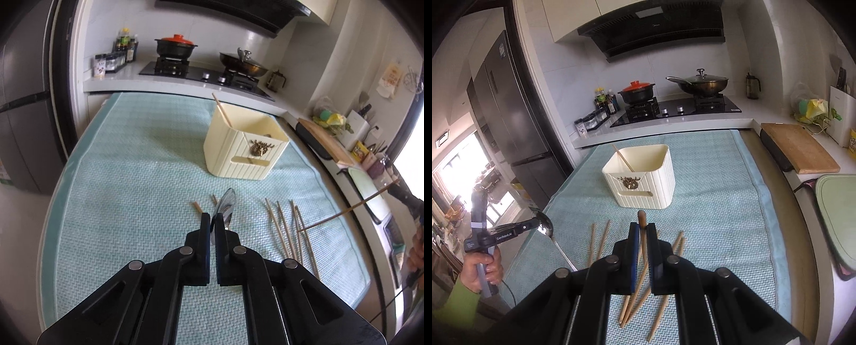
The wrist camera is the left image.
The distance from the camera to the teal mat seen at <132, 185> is 0.29 metres.
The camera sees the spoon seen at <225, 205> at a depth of 0.14 metres.
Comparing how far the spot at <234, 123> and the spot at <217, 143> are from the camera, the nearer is the spot at <217, 143>.
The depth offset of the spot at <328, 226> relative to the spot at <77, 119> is -0.16 metres.
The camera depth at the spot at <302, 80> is 0.88 metres.
